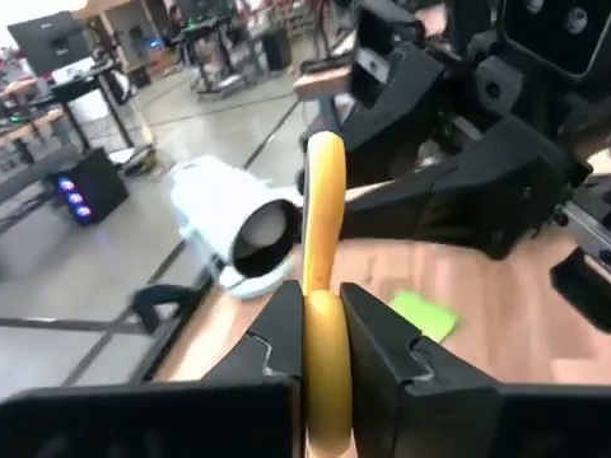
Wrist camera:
Distance from camera to the surface at <346, 286>: does it exceed 7 inches? Return JSON.

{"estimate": false}

Where along the depth axis is the surface at <250, 64>, counting from the camera in inches? Return JSON.

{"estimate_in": 226.1}

Please tell me whether the surface at <213, 215> or the surface at <70, 339> is farther from the camera. Return JSON.

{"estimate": "surface at <70, 339>"}

